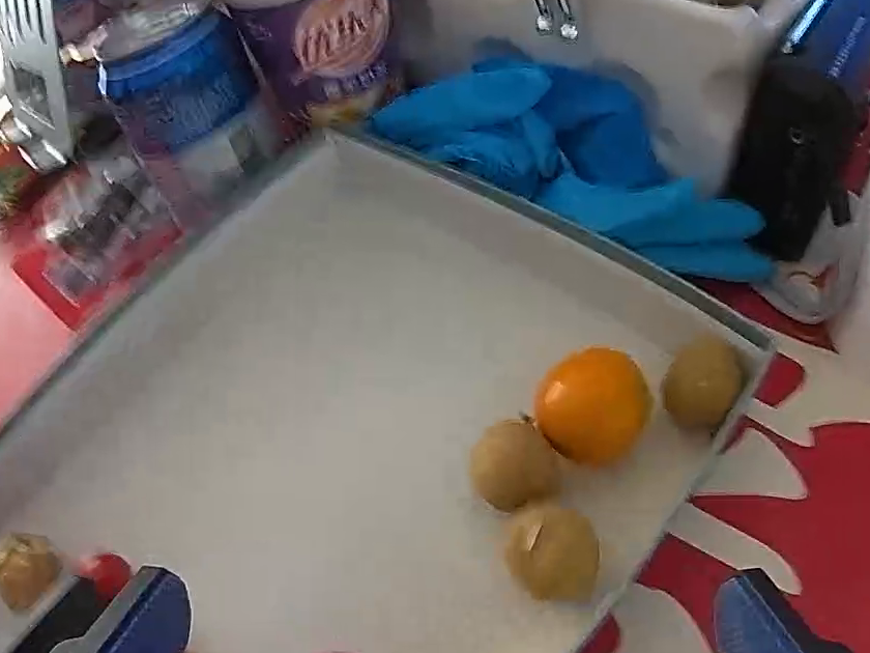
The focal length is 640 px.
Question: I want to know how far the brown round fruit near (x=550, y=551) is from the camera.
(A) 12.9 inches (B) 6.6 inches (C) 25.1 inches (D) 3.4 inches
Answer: (B)

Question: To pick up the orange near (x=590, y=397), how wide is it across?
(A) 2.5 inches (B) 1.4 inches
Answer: (B)

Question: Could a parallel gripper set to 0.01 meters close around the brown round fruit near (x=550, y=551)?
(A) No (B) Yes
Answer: (A)

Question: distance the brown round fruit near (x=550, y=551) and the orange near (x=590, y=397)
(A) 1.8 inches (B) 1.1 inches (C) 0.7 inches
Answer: (A)

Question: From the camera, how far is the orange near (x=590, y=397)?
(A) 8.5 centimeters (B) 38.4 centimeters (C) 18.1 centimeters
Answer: (C)

